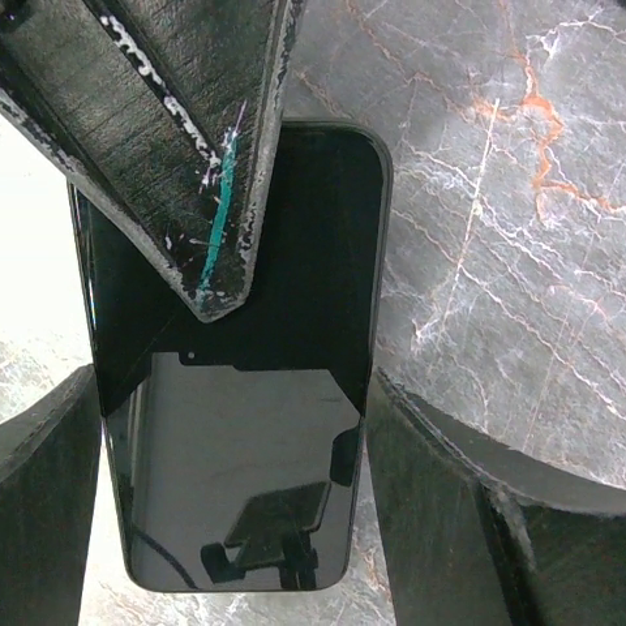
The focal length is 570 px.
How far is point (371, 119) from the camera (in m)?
0.18
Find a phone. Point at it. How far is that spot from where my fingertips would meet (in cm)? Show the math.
Where the fingertips would meet: pixel (237, 378), depth ~ 15.0 cm
Phone: pixel (232, 394), depth ~ 14.0 cm
Ahead = object depth - fingertip depth = 14.0 - 15.0 = -1.0 cm
Right of the fingertips ~ -0.1 cm
Down from the fingertips ~ 0.3 cm
Distance = sqrt(ahead**2 + right**2 + down**2) = sqrt((-1.0)**2 + (-0.1)**2 + 0.3**2) = 1.0 cm
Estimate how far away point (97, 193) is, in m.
0.11
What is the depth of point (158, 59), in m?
0.10
